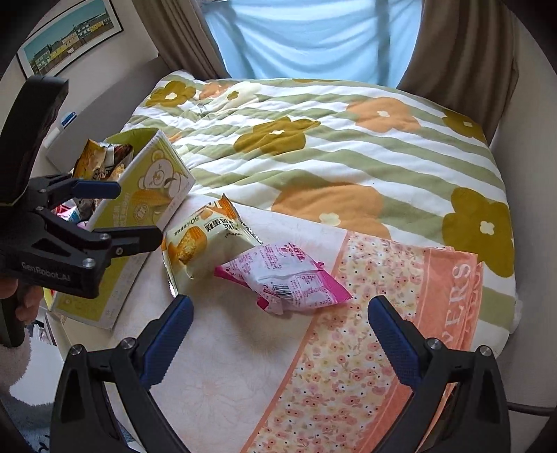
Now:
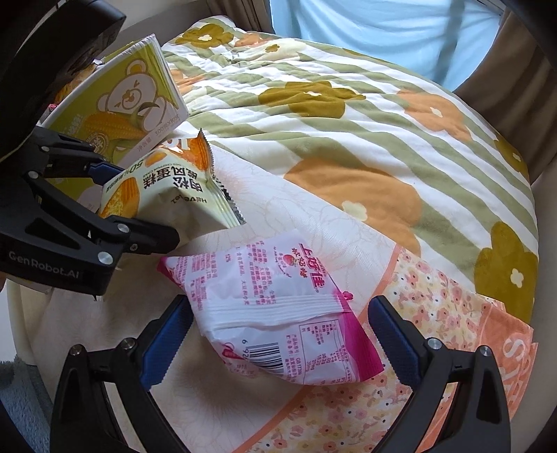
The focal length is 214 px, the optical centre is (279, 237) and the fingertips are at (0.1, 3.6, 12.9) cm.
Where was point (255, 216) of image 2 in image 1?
[262, 236]
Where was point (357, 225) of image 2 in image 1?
[320, 227]
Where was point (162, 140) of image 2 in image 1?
[184, 202]
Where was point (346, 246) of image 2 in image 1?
[315, 239]
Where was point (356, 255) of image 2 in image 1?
[321, 242]
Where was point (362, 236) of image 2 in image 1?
[324, 231]
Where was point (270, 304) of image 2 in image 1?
[280, 268]
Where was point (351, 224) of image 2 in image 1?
[317, 227]
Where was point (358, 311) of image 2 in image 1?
[329, 270]
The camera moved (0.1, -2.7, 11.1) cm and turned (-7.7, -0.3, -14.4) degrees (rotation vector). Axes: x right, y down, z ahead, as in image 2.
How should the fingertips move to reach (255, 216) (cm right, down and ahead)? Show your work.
Match in image 1: (262, 236)
Lens distortion: small
Without the rotation = (262, 236) rotated by (7.7, 0.3, 14.4) degrees = (267, 203)
Parallax in y = 203 - 216 = -13 px
Pixels from centre = 203 - 237 = -34 px
Depth = (focal length * move down - pixels from centre * move ahead) / parallax = (214 * (-2.7) - (-34) * 11.1) / (-13) = (-577.8 - (-377.4)) / (-13) = -200.4 / (-13) = 15.4 cm
Right of the camera = (x - centre x) * depth / focal length = (255 - 279) * 15.4 / 214 = -1.7 cm
Down from the camera = (y - centre y) * depth / focal length = (216 - 237) * 15.4 / 214 = -1.5 cm
From the fingertips = (right, down, depth) - fingertips = (-1.7, -1.5, 15.4) - (0.1, 3.6, 12.9) = (-1.8, -5.1, 2.5) cm
If I closed now, would that point be between the fingertips? no
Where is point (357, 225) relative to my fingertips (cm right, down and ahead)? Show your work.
Match in image 1: (320, 227)
Lens distortion: too large to triangulate
Depth by eye ~ 15.5 cm
Right of the camera ~ 5.9 cm
Down from the camera ~ -0.9 cm
From the fingertips = (right, down, depth) - fingertips = (5.9, -0.9, 15.5) - (0.1, 3.6, 12.9) = (5.8, -4.5, 2.6) cm
If I closed now, would that point be between the fingertips? no
